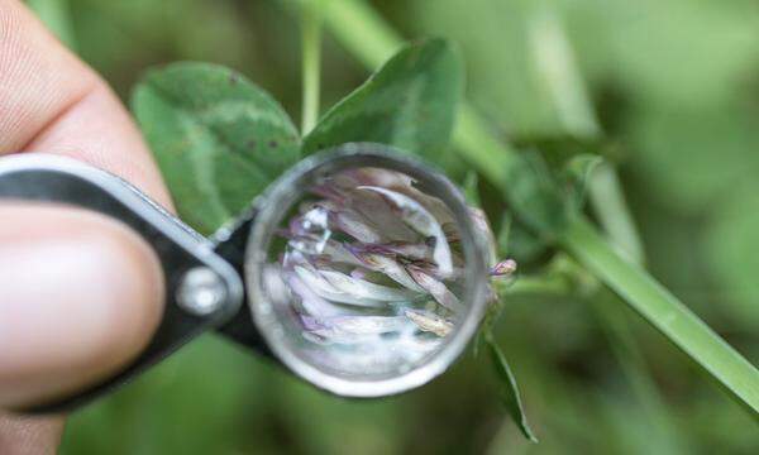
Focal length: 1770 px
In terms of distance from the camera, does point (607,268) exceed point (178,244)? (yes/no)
yes
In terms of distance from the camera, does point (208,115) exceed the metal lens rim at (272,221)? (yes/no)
yes
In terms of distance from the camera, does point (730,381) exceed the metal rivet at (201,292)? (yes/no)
yes
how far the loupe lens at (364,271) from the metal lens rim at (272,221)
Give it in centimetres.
1.8 cm
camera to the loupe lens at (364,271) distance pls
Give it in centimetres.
16.5 cm
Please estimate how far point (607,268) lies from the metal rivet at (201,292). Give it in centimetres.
5.8 cm
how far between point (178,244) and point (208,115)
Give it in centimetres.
3.9 cm
